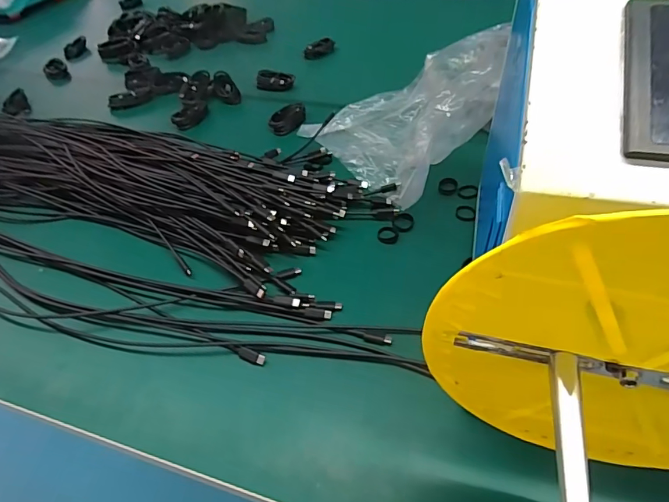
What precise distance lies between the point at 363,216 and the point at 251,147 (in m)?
0.250

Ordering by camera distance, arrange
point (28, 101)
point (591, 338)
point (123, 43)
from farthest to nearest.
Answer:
point (123, 43)
point (28, 101)
point (591, 338)

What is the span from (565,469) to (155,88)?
864mm

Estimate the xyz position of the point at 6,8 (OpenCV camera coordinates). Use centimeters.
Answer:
(-84.5, -62.5, 113.0)

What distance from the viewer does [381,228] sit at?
543 mm

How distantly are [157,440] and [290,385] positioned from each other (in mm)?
125

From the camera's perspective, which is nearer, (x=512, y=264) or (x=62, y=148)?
(x=512, y=264)

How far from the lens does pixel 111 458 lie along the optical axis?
130.2 cm

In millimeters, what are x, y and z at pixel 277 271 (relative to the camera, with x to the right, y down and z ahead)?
(-64, 23, 496)

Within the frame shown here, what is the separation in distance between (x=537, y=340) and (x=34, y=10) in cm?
154.6

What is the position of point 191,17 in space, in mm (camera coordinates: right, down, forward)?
(-329, -537, 1014)

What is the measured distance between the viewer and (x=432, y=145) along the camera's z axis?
488mm

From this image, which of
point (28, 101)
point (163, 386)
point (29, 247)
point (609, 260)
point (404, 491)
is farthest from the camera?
point (28, 101)

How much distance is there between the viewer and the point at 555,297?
0.206m

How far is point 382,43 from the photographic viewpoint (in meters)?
0.890

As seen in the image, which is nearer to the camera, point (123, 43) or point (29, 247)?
point (29, 247)

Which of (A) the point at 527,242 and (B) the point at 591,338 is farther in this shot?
(B) the point at 591,338

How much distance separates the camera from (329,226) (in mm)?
529

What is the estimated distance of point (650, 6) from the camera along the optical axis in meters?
0.241

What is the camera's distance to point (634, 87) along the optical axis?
0.749 ft

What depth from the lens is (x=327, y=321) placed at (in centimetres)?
45.5

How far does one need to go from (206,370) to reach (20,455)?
3.643 feet

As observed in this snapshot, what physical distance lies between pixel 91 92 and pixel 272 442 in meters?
0.832
